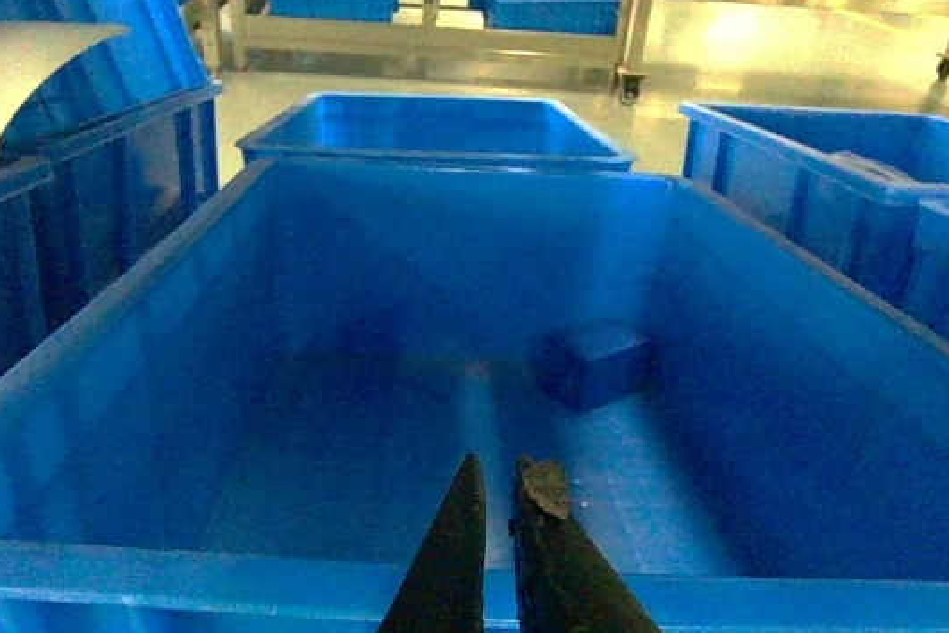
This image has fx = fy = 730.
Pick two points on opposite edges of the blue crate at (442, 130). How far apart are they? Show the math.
Physical size ≈ 31.9 cm
Edges: (264, 126), (603, 135)
Size in the image = √((603 − 264)² + (135 − 126)²) = 339 px
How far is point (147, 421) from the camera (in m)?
0.290
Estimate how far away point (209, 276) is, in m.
0.369
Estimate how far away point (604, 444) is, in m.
0.479
